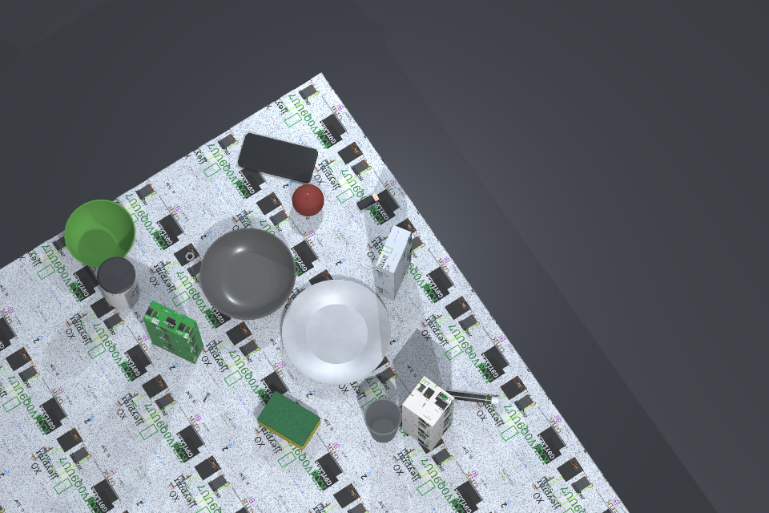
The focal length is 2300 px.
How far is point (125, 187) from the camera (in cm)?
520.8
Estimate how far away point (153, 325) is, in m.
4.312
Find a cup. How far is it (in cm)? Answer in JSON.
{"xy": [383, 419], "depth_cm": 442.0}
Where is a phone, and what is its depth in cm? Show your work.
Pixel: (278, 158)
Edges: (241, 149), (314, 166)
Span in the image = sqrt((314 - 241)^2 + (166 - 149)^2) = 75 px
True span: about 14.9 cm
Depth = focal length * true span / span in the image = 2300 * 14.9 / 75 = 456.9 cm
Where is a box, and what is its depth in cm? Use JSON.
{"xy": [173, 332], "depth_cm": 428.6}
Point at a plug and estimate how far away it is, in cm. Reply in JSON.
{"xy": [367, 201], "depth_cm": 454.5}
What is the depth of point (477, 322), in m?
4.480
